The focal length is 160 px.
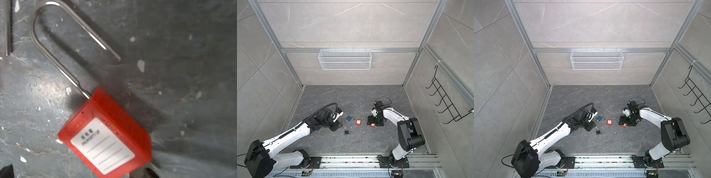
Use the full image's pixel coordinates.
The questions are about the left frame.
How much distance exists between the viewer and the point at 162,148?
0.118m

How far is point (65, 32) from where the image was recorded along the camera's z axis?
93mm

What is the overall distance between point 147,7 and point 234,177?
0.108 metres

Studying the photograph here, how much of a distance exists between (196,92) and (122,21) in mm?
53

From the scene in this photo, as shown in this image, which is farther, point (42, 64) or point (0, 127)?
point (0, 127)

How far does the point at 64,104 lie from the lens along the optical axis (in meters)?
0.113

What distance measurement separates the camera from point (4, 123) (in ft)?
0.427

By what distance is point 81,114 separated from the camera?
91 millimetres

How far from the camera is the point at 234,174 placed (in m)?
0.118

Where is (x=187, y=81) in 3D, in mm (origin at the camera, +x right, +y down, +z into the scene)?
(35, -4, 98)

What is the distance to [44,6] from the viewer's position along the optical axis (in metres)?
0.087

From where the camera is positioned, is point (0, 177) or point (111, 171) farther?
point (111, 171)

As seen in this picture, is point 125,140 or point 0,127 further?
point 0,127

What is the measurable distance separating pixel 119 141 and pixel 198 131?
0.047 m

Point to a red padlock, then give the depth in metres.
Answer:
(103, 138), 0.096 metres

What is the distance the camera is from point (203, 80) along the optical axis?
0.097 m

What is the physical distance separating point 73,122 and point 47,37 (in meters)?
0.053

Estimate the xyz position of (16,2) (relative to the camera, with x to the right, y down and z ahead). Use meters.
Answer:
(-0.064, -0.052, 0.088)
